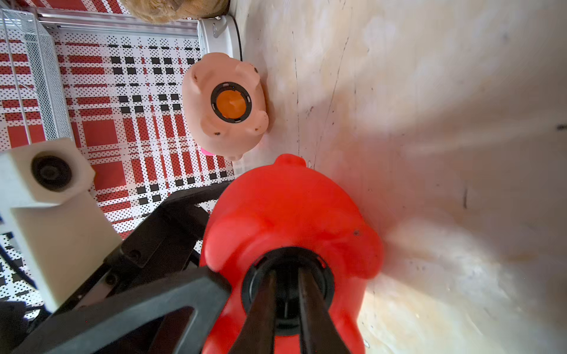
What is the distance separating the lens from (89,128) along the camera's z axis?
22.30 inches

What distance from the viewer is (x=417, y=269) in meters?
0.106

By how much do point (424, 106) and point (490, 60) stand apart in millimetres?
24

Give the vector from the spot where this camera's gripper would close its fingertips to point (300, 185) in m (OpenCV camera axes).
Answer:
(0.007, -0.045, 0.003)

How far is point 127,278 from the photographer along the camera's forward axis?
0.132 metres

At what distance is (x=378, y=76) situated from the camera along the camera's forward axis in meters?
0.107

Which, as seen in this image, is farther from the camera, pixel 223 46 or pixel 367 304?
pixel 223 46

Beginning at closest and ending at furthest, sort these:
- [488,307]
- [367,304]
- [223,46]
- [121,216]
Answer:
[488,307] → [367,304] → [223,46] → [121,216]

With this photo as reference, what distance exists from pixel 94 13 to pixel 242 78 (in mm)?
675

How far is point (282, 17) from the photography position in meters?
0.188

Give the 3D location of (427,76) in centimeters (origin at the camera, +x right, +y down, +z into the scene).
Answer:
(6.1, -3.9, 8.5)

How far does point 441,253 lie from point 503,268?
0.021 m

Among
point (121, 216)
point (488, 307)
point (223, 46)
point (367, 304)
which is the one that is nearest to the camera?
point (488, 307)

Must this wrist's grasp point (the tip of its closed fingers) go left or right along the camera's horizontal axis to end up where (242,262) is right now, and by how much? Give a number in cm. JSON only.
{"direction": "left", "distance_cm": 1.9}

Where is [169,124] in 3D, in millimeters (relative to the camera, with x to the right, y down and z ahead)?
(-379, -151, 647)

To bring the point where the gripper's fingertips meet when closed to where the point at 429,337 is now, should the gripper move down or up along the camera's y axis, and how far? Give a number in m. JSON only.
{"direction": "down", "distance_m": 0.031}

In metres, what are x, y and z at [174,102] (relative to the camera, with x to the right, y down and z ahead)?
(-0.366, -0.222, 0.658)

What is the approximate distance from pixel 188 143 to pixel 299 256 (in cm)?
67.9

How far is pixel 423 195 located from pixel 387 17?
8.3 cm

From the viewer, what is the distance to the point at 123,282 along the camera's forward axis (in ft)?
0.430

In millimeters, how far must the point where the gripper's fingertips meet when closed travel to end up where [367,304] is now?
90

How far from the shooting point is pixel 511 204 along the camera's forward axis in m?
0.069

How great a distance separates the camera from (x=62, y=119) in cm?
51.4

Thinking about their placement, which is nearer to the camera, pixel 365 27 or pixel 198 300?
pixel 198 300

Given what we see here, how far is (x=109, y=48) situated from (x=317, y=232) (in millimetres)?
833

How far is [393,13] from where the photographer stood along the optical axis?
0.094 meters
